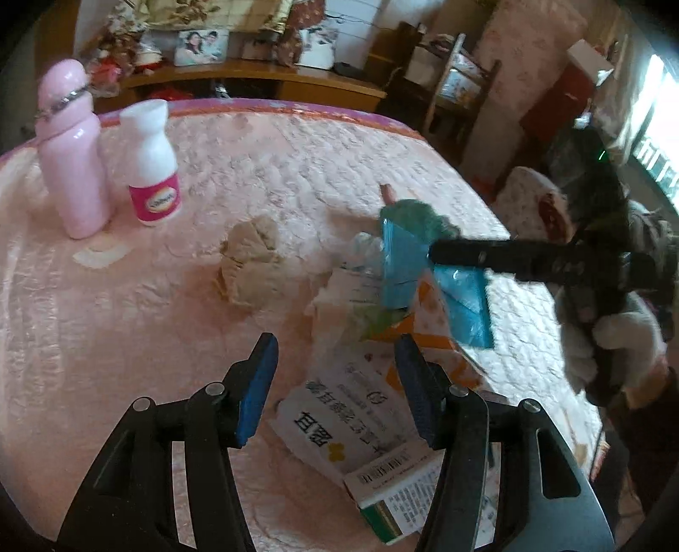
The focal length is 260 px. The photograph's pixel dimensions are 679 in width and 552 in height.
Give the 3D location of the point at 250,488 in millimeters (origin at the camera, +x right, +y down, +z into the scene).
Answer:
(-50, 124, 110)

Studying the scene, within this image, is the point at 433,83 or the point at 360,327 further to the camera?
the point at 433,83

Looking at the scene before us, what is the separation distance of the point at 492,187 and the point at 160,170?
149.4 cm

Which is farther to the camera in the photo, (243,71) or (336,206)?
(243,71)

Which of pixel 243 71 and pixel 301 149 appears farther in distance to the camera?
pixel 243 71

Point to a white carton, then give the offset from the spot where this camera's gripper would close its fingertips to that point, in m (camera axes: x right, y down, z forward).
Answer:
(335, 420), offset (0.000, 0.045, 0.000)

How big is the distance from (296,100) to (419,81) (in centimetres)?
69.6

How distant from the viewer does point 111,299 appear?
147mm

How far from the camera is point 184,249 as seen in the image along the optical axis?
0.194 m

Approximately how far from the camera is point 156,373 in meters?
0.133

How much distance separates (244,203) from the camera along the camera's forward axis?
0.809ft

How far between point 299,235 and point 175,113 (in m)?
0.387

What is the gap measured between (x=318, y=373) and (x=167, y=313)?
11.8 centimetres

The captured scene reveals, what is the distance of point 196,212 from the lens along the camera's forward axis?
222 mm

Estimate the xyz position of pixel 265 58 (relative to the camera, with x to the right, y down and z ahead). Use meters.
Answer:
(-0.372, -1.161, 0.988)

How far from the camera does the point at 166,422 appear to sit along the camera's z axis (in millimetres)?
61

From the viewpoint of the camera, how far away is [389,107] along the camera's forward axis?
4.374 feet

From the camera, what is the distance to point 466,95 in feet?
3.507
